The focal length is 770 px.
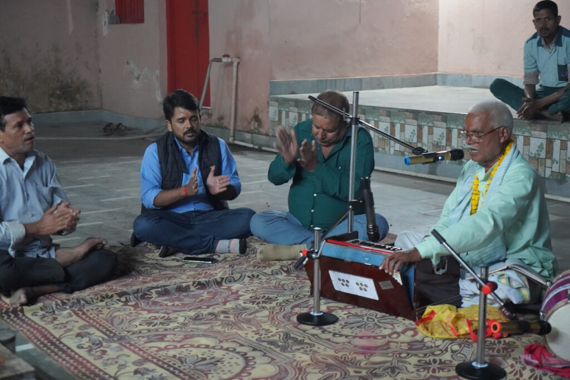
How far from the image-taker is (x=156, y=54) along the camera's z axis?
10562mm

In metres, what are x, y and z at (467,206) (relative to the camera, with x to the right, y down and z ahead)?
(0.83, 0.07, 3.46)

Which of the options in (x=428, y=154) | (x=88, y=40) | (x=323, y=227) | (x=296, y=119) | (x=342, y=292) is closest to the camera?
(x=428, y=154)

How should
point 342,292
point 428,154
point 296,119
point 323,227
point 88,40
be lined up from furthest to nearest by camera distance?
point 88,40, point 296,119, point 323,227, point 342,292, point 428,154

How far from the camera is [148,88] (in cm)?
1087

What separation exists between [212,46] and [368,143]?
5.64 m

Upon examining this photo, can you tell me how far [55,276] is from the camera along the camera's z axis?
3.79 meters

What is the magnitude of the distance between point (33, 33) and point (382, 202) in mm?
7235

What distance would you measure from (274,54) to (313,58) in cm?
56

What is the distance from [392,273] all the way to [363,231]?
108 centimetres

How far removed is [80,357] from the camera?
3.10 metres

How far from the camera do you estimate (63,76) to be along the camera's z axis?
38.1ft

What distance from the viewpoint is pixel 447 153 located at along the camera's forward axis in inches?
121

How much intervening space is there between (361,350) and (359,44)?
6.89 meters

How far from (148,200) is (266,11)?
4742 millimetres

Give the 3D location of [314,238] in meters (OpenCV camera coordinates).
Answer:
(0.13, 0.21, 3.35)

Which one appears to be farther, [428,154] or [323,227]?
[323,227]

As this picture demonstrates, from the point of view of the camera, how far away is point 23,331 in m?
3.37

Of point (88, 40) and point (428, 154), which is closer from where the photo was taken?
point (428, 154)

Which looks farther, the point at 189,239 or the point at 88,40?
the point at 88,40

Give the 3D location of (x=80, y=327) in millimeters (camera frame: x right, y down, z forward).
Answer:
(-912, 616, 3416)

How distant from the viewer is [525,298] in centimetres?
333

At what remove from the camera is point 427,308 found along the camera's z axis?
11.0 feet
